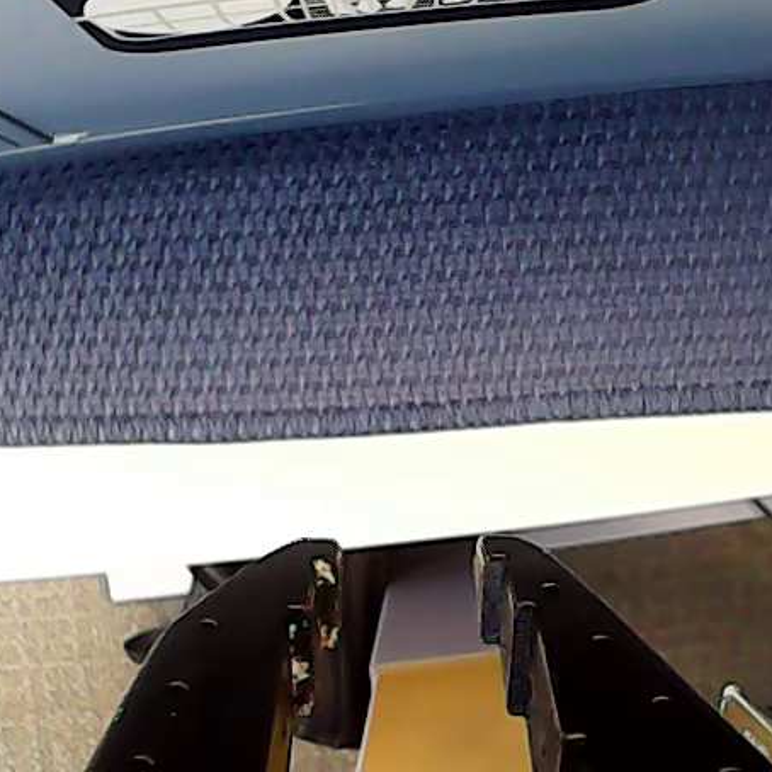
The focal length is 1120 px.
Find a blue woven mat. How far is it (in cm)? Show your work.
Position in the image: (344, 261)
Opposite edges: (333, 126), (351, 433)
Apparent size = √((351 − 333)² + (433 − 126)²) = 308 px
True size ≈ 7.1 cm
Depth = focal length × true size ÷ apparent size = 1120 × 7.1 ÷ 308 = 25.8 cm
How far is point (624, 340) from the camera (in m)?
0.257
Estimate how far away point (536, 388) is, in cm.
25.9
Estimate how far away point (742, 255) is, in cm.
25.4
